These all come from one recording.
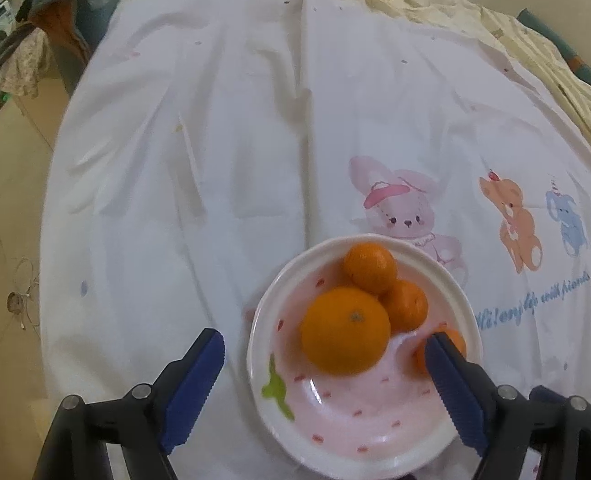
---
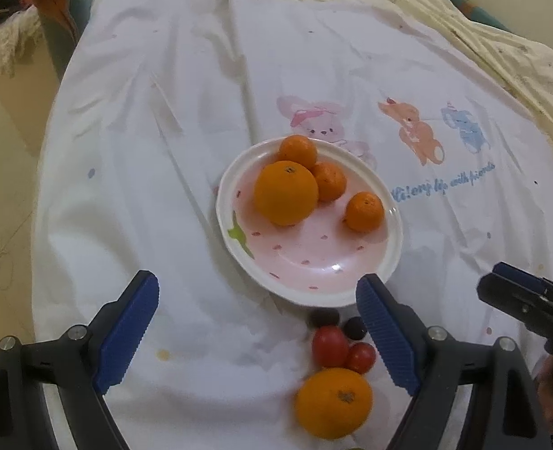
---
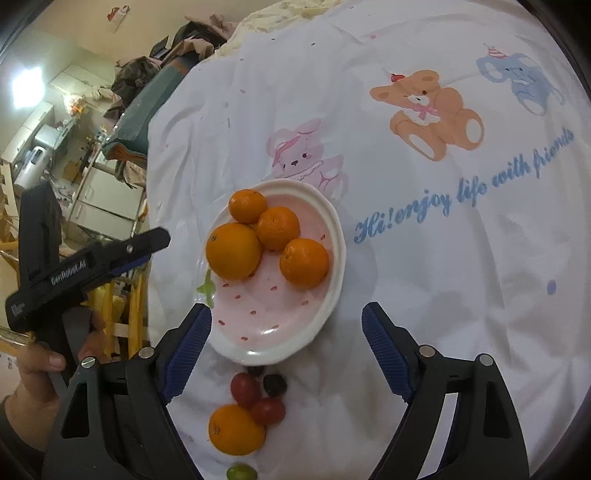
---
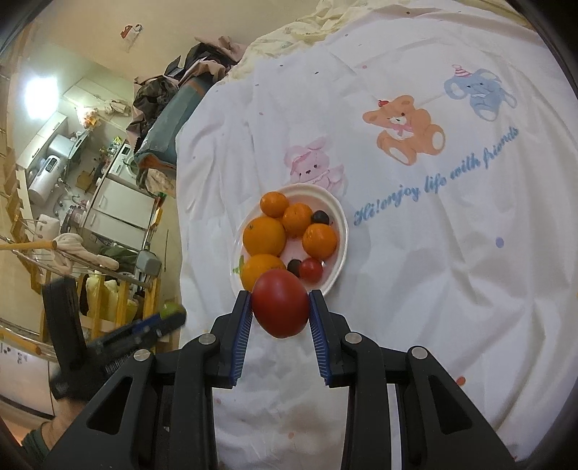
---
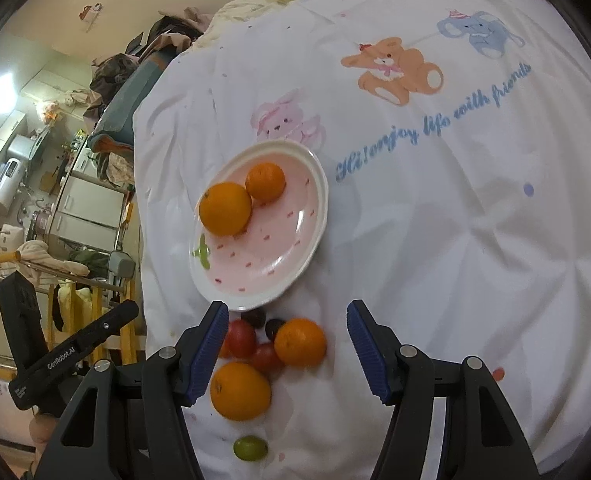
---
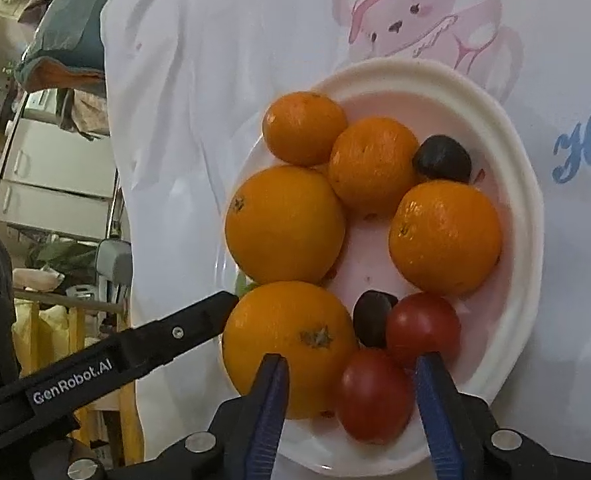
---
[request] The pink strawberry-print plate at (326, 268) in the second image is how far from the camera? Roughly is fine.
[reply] 0.27m, roughly.
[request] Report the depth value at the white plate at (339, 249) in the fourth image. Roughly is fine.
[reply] Around 0.25m.
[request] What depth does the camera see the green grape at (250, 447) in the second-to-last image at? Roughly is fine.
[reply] About 0.16m.
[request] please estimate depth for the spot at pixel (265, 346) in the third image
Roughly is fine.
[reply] The spot at pixel (265, 346) in the third image sits about 0.20m away.
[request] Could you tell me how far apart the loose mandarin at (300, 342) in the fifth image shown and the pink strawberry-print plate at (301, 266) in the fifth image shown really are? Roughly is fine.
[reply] 0.06m or so.
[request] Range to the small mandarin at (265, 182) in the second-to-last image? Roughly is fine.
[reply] Roughly 0.25m.
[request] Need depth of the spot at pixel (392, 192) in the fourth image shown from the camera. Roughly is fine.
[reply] Around 0.23m.
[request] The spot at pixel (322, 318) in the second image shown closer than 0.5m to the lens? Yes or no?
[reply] yes
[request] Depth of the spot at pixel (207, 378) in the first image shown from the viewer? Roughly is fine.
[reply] Close to 0.10m.
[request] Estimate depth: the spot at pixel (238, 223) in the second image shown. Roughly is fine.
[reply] Looks like 0.26m.
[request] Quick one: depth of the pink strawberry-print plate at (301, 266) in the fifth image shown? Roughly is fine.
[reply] Approximately 0.20m.
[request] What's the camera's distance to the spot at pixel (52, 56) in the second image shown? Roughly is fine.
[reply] I'd estimate 0.28m.
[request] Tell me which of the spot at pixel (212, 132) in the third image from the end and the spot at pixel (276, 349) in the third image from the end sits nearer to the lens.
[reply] The spot at pixel (276, 349) in the third image from the end, I think.
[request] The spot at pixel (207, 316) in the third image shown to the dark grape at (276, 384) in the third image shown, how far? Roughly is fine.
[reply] 0.12m
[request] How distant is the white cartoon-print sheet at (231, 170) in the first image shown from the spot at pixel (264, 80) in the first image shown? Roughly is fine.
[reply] The distance is about 0.14m.
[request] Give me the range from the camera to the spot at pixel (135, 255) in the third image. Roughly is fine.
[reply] Its depth is about 0.14m.
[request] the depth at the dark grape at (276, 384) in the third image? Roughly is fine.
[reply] The depth is 0.18m.
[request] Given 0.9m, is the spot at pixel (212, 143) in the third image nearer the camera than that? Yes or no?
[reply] yes
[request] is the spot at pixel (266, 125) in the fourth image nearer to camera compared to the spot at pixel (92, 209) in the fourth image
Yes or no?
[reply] yes
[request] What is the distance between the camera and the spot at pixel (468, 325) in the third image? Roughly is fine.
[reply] It's about 0.12m away.
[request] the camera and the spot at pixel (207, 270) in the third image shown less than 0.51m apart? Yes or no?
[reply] yes
